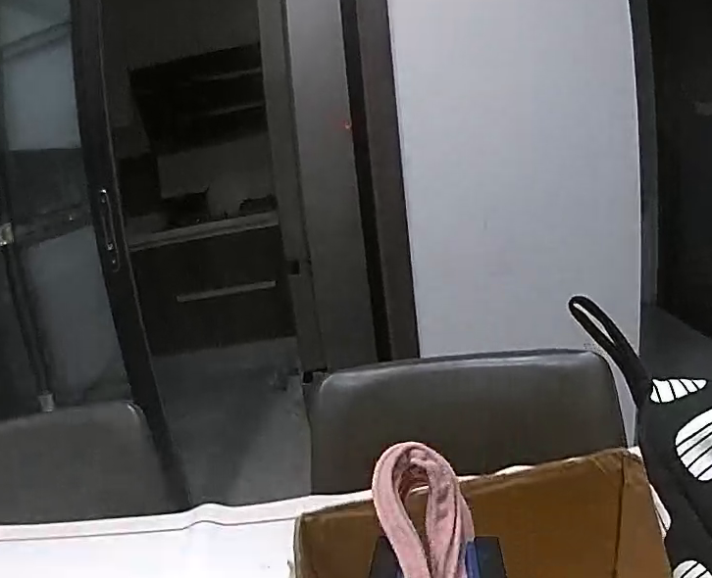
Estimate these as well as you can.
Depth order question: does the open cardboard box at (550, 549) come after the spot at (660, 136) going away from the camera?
No

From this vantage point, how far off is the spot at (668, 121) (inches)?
~120 in

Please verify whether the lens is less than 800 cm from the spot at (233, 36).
Yes

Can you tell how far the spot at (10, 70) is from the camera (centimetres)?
~138 cm

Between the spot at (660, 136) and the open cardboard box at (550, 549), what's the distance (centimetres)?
~342 cm

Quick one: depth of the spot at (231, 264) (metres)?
~3.37 m

